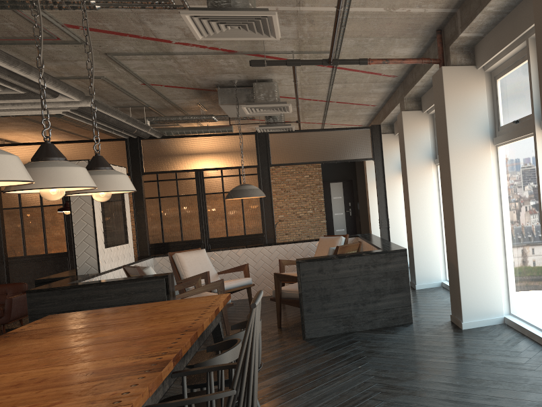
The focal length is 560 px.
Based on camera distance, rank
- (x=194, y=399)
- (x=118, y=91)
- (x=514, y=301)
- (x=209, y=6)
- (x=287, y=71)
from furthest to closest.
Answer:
(x=118, y=91) > (x=287, y=71) > (x=514, y=301) > (x=209, y=6) > (x=194, y=399)

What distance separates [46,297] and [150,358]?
382cm

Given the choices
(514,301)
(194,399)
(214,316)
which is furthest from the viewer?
(514,301)

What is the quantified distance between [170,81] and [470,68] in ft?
13.3

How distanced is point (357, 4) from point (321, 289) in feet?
9.44

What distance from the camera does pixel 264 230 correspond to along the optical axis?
11347 mm

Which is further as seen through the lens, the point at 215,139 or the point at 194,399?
the point at 215,139

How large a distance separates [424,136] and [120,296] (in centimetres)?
448

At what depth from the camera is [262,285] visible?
9.56m

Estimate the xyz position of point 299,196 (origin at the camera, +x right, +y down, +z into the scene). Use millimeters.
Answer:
(733, -182, 15051)

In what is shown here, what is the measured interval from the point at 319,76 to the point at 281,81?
1.79ft

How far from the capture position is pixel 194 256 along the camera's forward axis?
8.79 metres

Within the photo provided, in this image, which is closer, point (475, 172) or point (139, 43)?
point (475, 172)

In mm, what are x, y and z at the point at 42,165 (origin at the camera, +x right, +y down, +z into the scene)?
(-972, -173, 3060)

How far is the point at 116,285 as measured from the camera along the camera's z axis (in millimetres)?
6183

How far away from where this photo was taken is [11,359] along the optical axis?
124 inches

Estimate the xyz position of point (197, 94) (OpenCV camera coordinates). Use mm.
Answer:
(-968, -1554, 8804)

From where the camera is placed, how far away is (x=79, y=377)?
8.47 feet

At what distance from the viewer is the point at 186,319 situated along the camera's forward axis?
3.58 metres

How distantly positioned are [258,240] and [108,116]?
3891 millimetres

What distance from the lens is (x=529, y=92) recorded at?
452cm

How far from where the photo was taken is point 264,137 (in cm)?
1032
